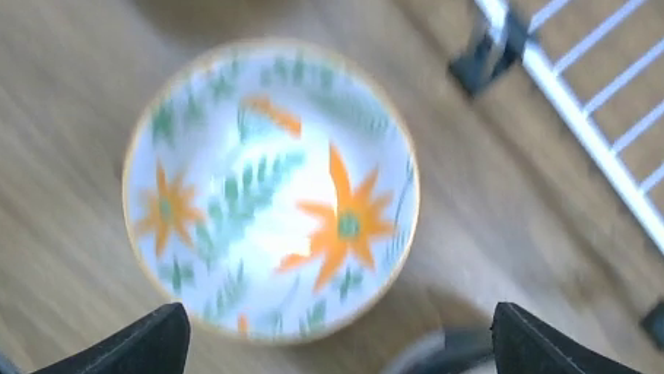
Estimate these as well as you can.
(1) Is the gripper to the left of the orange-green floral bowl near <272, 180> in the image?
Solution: no
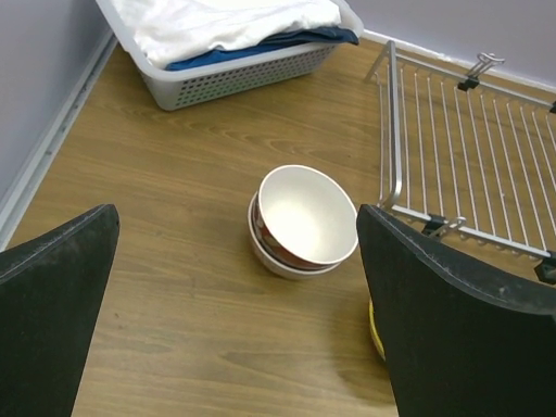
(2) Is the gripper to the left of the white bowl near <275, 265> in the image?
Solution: yes
